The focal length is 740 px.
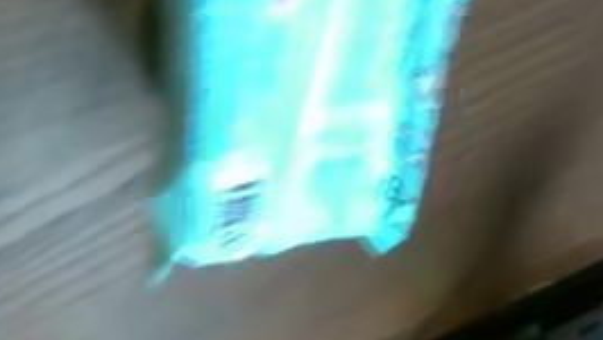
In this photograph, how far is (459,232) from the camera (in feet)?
1.341

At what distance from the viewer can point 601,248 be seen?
49.0 centimetres

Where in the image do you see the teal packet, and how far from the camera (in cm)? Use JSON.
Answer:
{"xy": [336, 21], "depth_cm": 15.7}

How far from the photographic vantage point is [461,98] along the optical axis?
357 millimetres

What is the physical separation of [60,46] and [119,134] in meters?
0.044

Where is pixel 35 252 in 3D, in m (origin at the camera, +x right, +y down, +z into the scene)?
(-0.105, 0.033, 0.278)

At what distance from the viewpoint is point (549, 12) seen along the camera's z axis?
14.05 inches

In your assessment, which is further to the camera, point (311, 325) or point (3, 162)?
point (311, 325)

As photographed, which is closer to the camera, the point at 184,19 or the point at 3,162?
the point at 184,19

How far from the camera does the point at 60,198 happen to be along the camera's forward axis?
27.2 cm

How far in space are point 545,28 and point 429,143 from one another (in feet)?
0.244

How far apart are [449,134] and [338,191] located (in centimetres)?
19.2

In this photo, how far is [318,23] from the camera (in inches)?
6.14

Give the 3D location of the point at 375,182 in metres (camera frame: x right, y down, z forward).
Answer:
(0.017, 0.003, 0.189)

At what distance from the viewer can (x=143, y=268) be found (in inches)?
12.26

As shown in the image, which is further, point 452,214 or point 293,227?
point 452,214

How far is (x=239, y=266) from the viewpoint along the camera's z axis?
340 millimetres

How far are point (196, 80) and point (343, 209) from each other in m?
0.057
